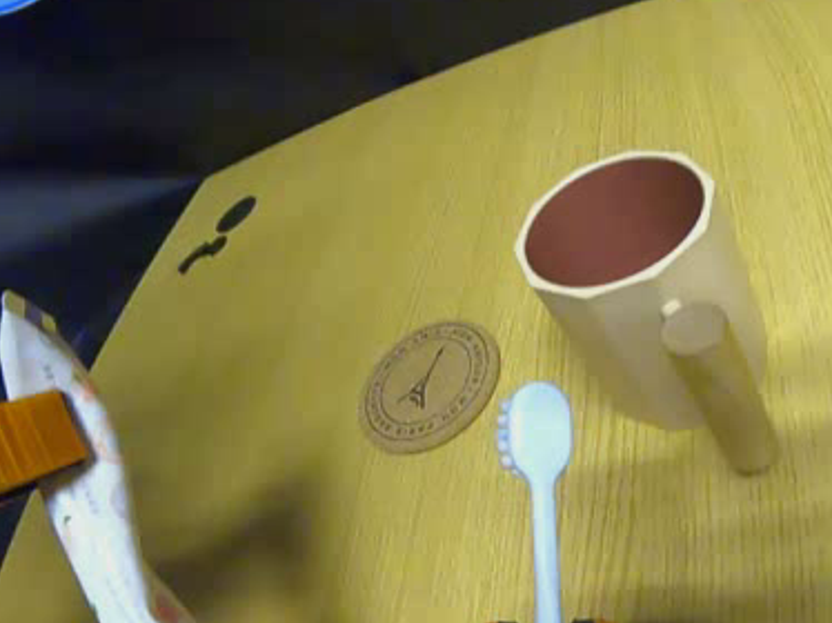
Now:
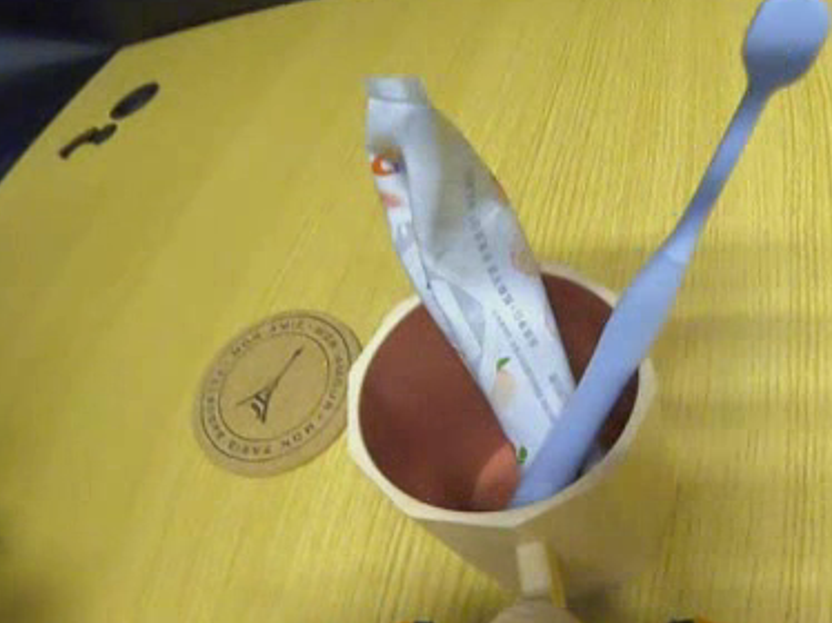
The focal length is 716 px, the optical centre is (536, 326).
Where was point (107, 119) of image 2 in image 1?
[215, 234]
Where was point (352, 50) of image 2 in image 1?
[419, 132]
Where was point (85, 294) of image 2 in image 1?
[239, 361]
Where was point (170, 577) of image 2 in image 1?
[362, 549]
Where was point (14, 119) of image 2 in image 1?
[123, 252]
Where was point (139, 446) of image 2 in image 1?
[316, 458]
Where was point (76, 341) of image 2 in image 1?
[239, 397]
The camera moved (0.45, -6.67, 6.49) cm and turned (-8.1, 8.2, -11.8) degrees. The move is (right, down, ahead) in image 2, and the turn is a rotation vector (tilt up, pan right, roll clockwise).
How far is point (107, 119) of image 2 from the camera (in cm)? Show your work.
Same point in image 1: (215, 234)
Lens distortion: too large to triangulate
Depth by eye ≈ 54.3 cm
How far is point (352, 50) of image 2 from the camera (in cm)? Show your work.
Same point in image 1: (419, 132)
Lens distortion: too large to triangulate
Depth by eye ≈ 48.7 cm
